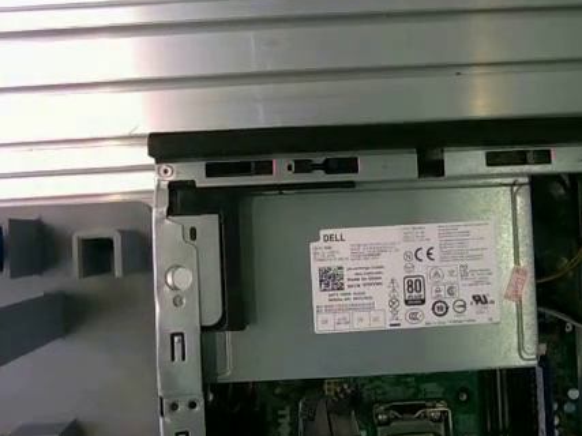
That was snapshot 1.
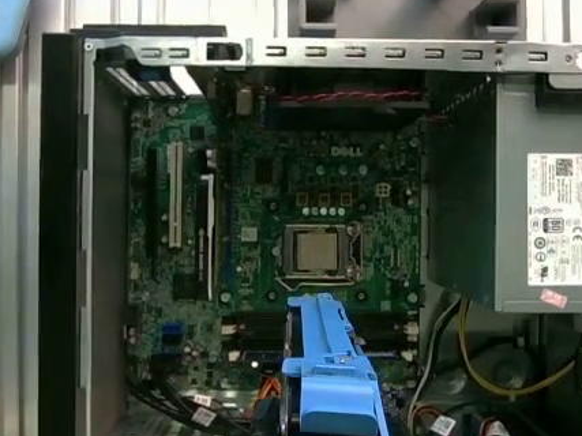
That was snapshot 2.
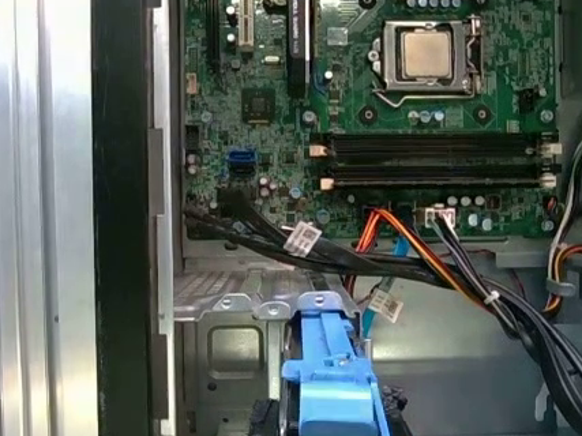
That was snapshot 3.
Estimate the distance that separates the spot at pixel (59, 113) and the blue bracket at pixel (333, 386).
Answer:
About 0.309 m
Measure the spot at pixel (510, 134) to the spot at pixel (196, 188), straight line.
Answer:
About 0.205 m
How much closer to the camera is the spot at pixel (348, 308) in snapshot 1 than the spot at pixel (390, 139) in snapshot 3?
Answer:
0.124 m
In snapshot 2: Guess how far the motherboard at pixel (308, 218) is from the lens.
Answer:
About 0.450 m
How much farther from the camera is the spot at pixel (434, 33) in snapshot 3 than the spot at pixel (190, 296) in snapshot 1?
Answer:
0.138 m
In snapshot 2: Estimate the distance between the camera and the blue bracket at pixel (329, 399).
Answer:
About 0.125 m
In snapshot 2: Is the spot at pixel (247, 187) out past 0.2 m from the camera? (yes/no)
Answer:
Yes
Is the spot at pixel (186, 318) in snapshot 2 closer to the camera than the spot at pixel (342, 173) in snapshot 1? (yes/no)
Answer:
No
